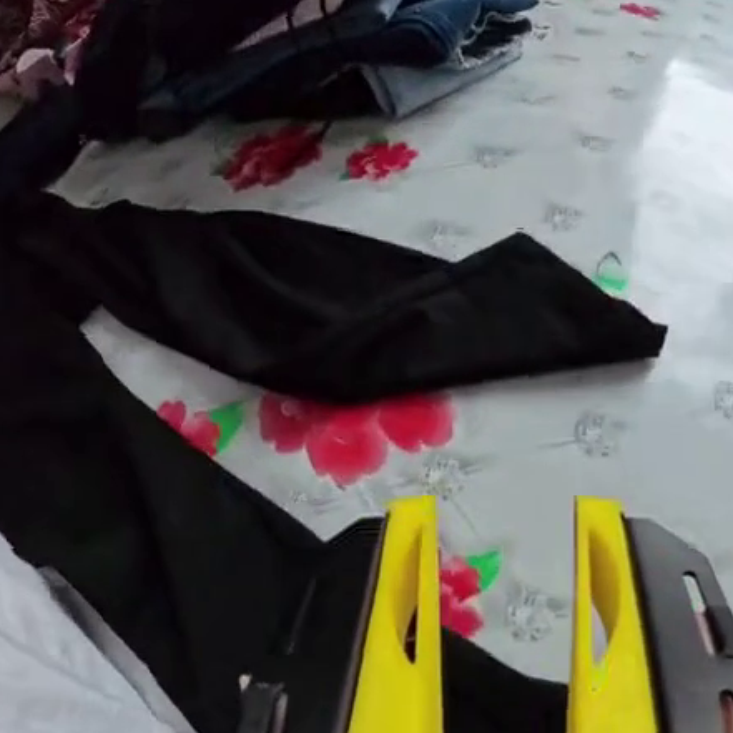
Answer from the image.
The spot at x=177, y=143 farther than the spot at x=727, y=178 by? [cm] Digits only.
Answer:
34.5
For the log: distance between the spot at x=150, y=231 and the spot at x=248, y=245? [cm] Digits only.
Answer:
13.8
Distance from camera to the spot at x=113, y=309: does it exceed 99cm? Write 1 for yes and 0 for no.
Answer:
0
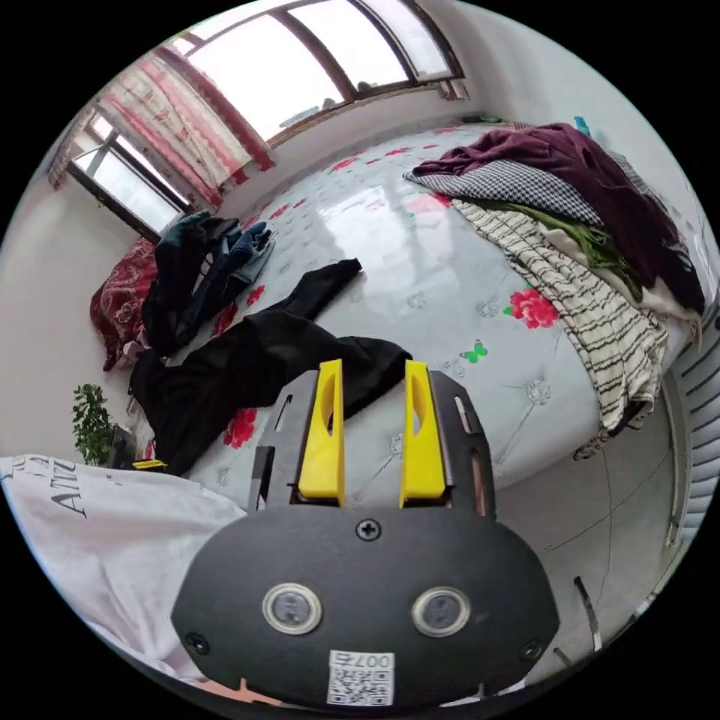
The spot at x=379, y=288 farther than the spot at x=550, y=337 by? [cm] Digits only.
Answer:
16.8
For the log: distance between the spot at x=535, y=437 and the spot at x=379, y=288? [cm] Digits only.
Answer:
37.4
Distance from camera to the spot at x=378, y=448: does it exceed 50cm? Write 1 for yes and 0 for no.
Answer:
0
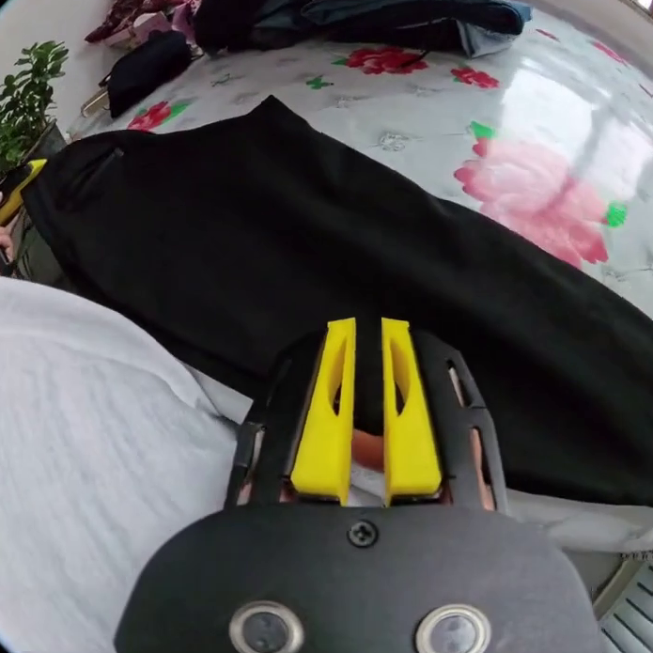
For the log: distance between the spot at x=282, y=241 and the spot at x=365, y=253? [cm] Digits only.
Answer:
8.4
Distance from camera to the spot at x=420, y=206: does it exceed 50cm? Write 1 for yes and 0 for no.
Answer:
0
